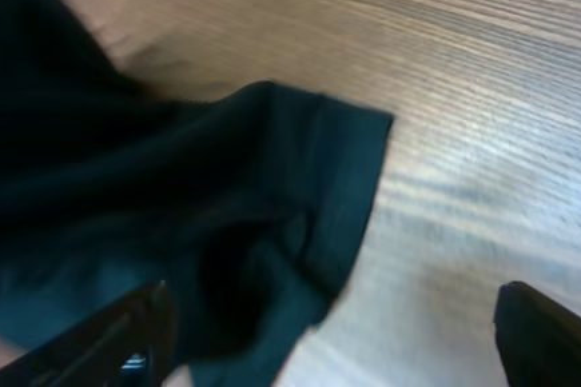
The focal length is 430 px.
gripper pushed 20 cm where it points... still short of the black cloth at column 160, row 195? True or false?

false

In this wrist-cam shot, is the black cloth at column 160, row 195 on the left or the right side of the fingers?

left

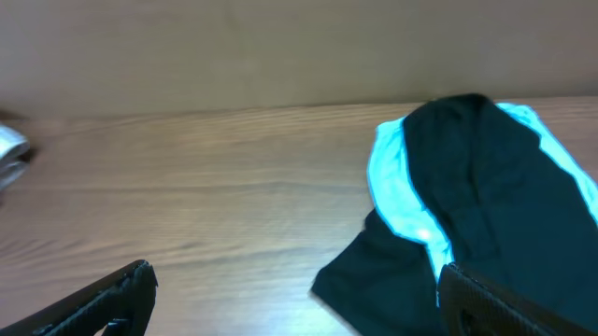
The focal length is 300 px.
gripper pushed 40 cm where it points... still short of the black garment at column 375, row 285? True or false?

false

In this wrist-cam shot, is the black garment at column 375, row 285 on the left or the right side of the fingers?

right

